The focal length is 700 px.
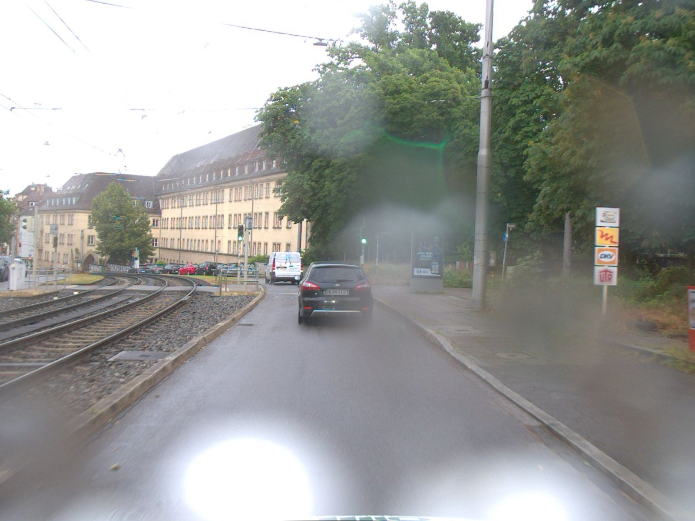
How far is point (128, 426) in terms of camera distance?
20.1ft

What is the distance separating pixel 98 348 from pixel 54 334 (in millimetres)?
2916

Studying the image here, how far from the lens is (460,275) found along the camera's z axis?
3861cm

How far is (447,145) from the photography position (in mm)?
43486

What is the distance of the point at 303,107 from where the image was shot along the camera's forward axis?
59.3 meters

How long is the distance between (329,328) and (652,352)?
7026 mm

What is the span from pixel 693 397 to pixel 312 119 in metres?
50.4

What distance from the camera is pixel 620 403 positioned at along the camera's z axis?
7270mm

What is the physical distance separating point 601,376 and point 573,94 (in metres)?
8.17

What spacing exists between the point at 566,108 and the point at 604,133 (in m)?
3.87

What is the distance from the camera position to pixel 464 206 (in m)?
45.4

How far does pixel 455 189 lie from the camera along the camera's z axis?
5005cm

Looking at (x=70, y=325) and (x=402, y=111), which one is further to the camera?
(x=402, y=111)

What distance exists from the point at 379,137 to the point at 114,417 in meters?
46.4

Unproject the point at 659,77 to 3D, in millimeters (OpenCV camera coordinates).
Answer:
(5911, -3309, 13346)

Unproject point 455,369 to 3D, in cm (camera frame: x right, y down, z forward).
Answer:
(152, 148, 998)

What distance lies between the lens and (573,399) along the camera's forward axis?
24.9 feet

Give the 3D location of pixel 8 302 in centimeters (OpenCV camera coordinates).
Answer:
(-1136, 134, 2334)

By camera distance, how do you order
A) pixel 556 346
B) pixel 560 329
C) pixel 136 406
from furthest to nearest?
pixel 560 329 → pixel 556 346 → pixel 136 406

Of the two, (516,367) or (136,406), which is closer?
(136,406)

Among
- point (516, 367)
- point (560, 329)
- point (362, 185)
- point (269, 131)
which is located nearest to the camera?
point (516, 367)

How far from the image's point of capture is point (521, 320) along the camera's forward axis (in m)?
16.8

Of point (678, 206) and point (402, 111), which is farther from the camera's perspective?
point (402, 111)
